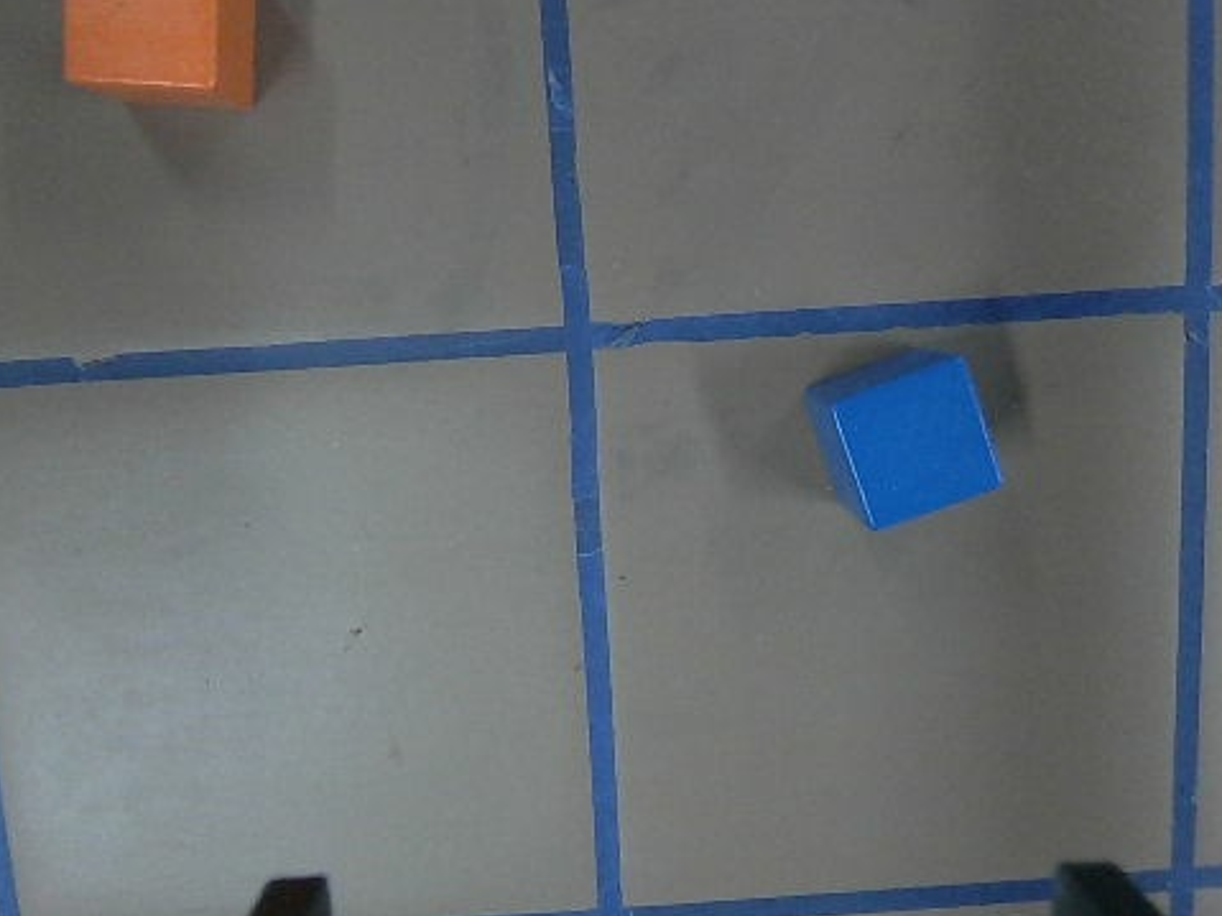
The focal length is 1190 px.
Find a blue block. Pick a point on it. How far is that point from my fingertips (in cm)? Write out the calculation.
Where the fingertips would meet: pixel (684, 896), depth ≈ 16.0 cm
Blue block: pixel (901, 424), depth ≈ 40.5 cm
Ahead = object depth − fingertip depth = 40.5 − 16.0 = 24.5 cm
Right of the fingertips ≈ 9.2 cm
Down from the fingertips ≈ -7.3 cm
Distance = √(ahead² + right² + down²) = √(24.5² + 9.2² + (-7.3)²) = 27.2 cm
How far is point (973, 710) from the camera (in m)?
0.477
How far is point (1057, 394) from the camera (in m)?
0.457
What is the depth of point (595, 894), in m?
0.486
